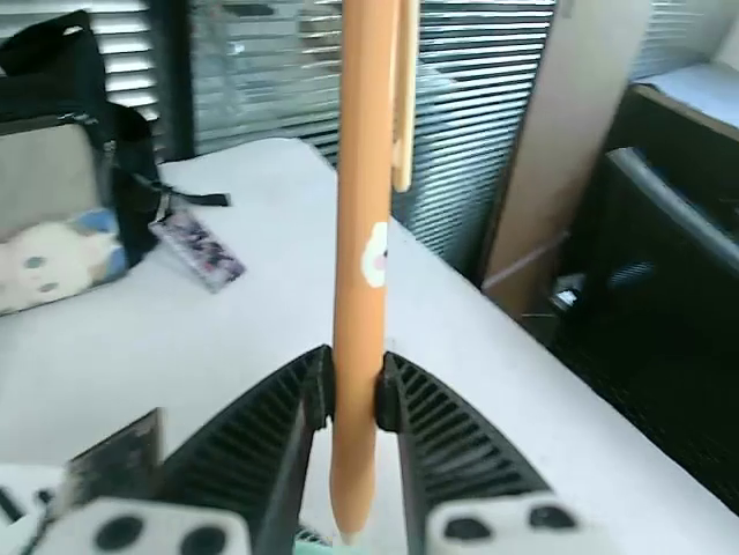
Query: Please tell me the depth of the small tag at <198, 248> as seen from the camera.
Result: 557 mm
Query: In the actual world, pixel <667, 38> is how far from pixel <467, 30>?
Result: 716 mm
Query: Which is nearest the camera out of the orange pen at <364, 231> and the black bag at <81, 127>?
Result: The orange pen
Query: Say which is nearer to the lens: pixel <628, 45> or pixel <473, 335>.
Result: Pixel <473, 335>
